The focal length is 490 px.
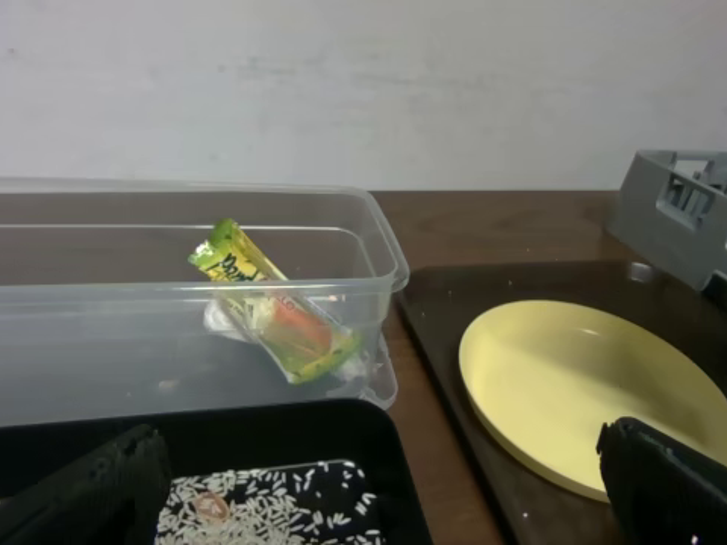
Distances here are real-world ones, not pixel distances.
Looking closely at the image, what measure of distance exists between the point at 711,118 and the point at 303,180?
0.61 meters

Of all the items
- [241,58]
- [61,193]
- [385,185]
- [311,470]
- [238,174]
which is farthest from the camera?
[385,185]

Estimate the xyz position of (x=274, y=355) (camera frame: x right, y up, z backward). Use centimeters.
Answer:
(-5.1, -4.8, -28.8)

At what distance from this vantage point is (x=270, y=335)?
0.28 m

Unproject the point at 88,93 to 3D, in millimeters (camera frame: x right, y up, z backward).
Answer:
(-276, 181, -502)

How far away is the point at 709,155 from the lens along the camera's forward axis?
1.916 ft

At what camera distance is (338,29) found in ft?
1.73

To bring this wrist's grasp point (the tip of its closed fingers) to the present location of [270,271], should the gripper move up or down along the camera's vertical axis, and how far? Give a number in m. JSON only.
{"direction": "up", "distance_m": 0.034}

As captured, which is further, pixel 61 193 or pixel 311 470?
pixel 61 193

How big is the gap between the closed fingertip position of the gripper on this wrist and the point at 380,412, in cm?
17.3

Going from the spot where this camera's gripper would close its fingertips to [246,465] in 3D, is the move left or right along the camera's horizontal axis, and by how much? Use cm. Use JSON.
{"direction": "left", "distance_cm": 6.6}

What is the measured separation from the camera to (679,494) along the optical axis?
6.5 cm

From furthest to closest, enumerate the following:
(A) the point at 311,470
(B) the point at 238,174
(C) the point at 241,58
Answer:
(B) the point at 238,174
(C) the point at 241,58
(A) the point at 311,470

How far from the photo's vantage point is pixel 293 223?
36.7cm

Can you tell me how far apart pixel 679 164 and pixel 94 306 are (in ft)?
2.25

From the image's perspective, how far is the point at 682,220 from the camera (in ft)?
1.66

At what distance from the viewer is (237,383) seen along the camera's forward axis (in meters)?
0.30

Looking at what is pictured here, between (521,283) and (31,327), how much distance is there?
385mm

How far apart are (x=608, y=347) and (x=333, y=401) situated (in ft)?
0.80

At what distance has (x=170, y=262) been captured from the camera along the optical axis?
367 mm

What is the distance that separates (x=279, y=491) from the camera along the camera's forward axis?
0.26 m

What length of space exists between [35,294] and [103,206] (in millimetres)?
128

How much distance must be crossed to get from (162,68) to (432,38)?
0.961ft

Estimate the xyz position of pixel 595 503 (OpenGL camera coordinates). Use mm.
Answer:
(130, -129, -269)

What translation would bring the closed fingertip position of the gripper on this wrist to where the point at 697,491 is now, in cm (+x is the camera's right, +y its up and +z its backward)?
(4.2, 0.5, 3.2)

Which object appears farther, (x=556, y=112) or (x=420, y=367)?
(x=556, y=112)

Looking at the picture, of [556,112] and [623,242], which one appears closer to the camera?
[623,242]
